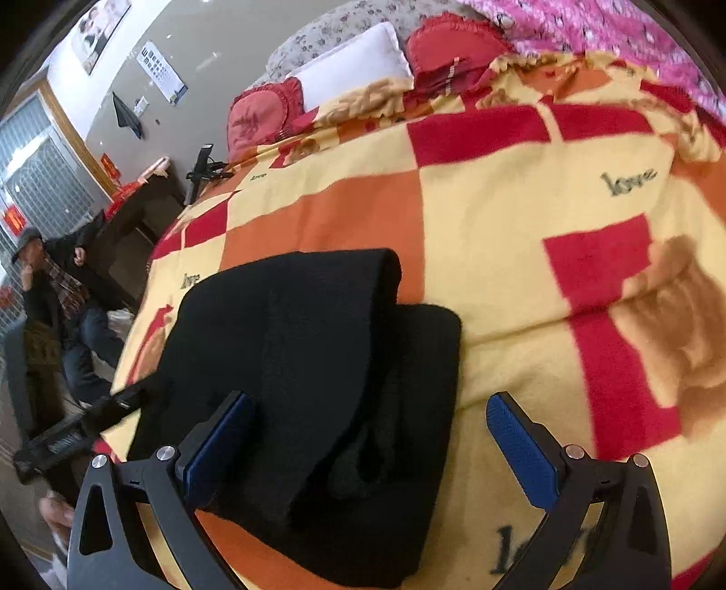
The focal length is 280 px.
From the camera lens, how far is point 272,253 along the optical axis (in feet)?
0.84

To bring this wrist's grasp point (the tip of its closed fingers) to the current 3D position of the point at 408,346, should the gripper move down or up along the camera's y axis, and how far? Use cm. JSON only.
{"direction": "up", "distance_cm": 2.1}

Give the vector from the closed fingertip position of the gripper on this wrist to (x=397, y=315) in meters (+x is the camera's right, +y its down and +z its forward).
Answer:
(0.013, -0.035, 0.000)

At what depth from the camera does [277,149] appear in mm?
687

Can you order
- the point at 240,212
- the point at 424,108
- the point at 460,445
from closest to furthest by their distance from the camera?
the point at 460,445, the point at 240,212, the point at 424,108

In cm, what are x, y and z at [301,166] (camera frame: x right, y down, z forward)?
(-7.1, -15.6, 26.7)

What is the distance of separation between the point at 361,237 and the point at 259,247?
121mm

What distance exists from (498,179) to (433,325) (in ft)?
0.46

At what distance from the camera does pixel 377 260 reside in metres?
0.11

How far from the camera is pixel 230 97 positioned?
962 mm

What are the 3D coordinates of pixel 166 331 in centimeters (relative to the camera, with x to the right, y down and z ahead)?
(-26.2, 2.6, 29.5)

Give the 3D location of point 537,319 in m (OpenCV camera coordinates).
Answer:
(0.085, 0.004, 0.122)

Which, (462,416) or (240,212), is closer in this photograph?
(462,416)

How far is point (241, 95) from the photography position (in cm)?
72.3

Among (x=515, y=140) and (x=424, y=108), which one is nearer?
(x=515, y=140)

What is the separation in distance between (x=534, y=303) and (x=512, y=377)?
4.2 cm

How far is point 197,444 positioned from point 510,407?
0.11m

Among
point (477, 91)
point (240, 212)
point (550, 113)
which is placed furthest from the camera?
point (477, 91)

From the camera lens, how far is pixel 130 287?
1742 mm

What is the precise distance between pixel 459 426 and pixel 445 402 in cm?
1.7

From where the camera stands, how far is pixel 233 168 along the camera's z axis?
760mm

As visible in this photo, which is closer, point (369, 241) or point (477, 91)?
point (369, 241)

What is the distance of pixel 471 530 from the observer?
0.08 meters

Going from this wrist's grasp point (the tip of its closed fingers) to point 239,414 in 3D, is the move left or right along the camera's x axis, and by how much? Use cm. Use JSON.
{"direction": "left", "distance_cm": 5.1}

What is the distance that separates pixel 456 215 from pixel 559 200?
0.265ft

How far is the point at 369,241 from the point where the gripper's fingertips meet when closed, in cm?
12.0

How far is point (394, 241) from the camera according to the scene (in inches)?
7.84
